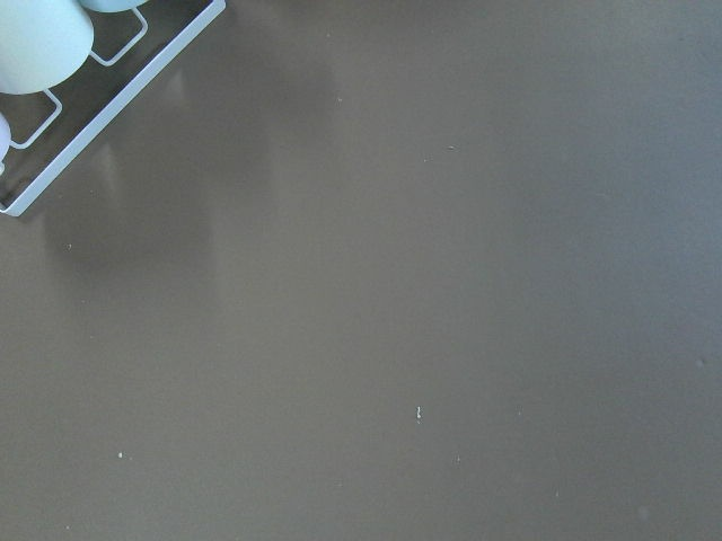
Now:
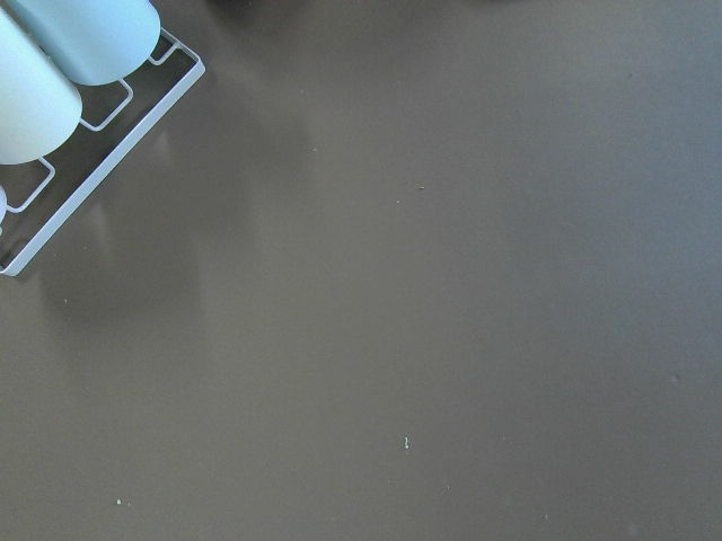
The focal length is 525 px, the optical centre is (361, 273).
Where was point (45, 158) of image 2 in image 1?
[51, 90]
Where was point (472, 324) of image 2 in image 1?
[494, 294]
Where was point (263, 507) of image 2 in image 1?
[268, 469]
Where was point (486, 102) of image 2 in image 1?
[526, 58]
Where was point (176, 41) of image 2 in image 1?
out of view
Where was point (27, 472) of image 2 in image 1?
[27, 420]
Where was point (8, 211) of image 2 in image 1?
[11, 147]
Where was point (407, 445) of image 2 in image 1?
[419, 416]
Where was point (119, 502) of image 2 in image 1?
[120, 455]
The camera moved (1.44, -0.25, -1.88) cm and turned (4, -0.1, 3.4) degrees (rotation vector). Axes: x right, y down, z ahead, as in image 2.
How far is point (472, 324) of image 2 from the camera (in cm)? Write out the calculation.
Same point in image 1: (494, 294)
Lens distortion: small
With the camera's turn undone = (494, 294) rotated by (-4, 0.1, -3.4) degrees = (498, 323)
Disparity in x = 498 - 472 = 26 px
Pixels from centre = 498 - 361 = 137 px
Depth = (focal length · move right - pixels from centre · move ahead) / disparity = (525 · 1.44 - 137 · (-1.88)) / 26 = (756 - (-257.56)) / 26 = 1013.56 / 26 = 39.0 cm
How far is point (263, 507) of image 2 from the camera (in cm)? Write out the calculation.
Same point in image 1: (268, 469)
Lens distortion: small
With the camera's turn undone = (268, 469) rotated by (-4, 0.1, -3.4) degrees = (279, 517)
Disparity in x = 279 - 263 = 16 px
Pixels from centre = 279 - 361 = -82 px
Depth = (focal length · move right - pixels from centre · move ahead) / disparity = (525 · 1.44 - (-82) · (-1.88)) / 16 = (756 - 154.16) / 16 = 601.84 / 16 = 37.6 cm
